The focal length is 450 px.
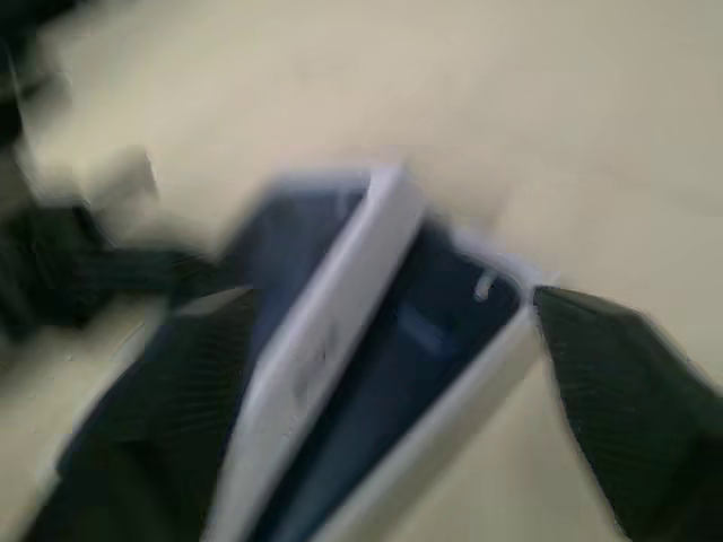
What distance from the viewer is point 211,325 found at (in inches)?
2.98

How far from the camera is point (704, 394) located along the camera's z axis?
0.198ft

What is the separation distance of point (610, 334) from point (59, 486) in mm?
80

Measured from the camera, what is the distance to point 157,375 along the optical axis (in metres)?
0.063

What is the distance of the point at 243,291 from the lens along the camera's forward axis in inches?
3.86

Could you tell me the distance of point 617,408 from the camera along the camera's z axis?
0.231 feet

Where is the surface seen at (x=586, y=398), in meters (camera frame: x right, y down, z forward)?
(0.041, 0.023, 0.078)

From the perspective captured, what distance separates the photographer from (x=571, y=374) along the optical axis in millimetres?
83

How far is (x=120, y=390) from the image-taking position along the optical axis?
61mm

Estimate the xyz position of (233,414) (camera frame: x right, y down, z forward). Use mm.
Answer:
(-23, 27, 83)

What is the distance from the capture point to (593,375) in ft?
0.250
